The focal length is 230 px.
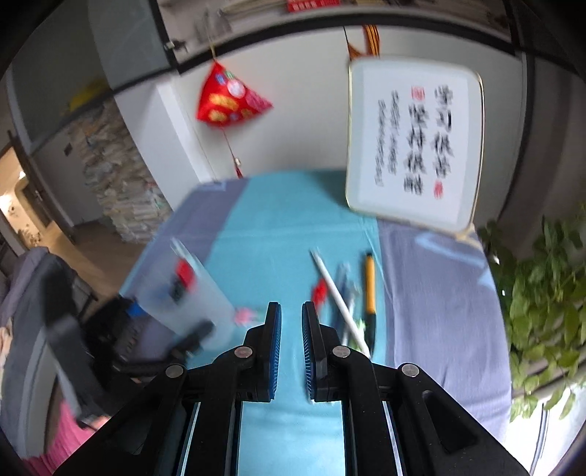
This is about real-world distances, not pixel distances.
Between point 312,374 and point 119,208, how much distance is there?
5.263 ft

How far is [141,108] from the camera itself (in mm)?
510

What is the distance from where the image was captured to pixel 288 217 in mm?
356

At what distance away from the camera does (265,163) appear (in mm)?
680

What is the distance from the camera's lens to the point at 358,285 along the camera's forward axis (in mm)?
249

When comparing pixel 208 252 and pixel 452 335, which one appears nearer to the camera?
pixel 452 335

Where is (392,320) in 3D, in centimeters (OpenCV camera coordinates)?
(10.5, 7.3, 21.1)

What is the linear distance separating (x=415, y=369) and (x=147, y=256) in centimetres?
45.4

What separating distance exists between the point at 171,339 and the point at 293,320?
16.4 centimetres

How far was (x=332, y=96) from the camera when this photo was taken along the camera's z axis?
47.4 centimetres

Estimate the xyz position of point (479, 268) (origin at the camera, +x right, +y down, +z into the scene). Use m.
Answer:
(0.239, 0.023, 0.213)

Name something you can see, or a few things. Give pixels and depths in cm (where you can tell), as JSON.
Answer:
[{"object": "white pen", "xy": [335, 290], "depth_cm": 23.8}, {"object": "blurred cup", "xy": [190, 304], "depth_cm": 17.6}, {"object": "leafy plant", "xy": [542, 293]}, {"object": "yellow pen", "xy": [369, 285], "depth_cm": 23.5}]

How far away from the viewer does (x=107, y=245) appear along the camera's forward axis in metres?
1.538

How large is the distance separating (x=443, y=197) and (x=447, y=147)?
2.73 inches

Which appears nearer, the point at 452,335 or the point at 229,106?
the point at 452,335

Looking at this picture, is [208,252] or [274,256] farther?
[208,252]

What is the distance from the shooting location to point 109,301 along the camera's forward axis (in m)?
0.188

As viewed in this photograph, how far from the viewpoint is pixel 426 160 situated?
9.50 inches
